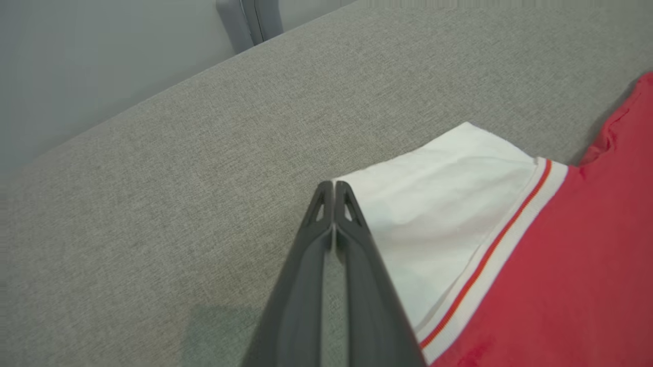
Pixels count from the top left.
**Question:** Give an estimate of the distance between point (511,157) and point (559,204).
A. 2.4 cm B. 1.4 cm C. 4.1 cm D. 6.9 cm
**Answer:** C.

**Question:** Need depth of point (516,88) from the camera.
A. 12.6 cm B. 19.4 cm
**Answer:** B.

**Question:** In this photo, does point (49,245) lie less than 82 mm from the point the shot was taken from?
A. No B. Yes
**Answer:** A.

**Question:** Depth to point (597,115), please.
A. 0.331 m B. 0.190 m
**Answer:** B.

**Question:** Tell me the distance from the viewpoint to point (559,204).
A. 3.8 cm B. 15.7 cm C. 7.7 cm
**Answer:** B.

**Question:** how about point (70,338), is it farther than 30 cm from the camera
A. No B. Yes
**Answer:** A.

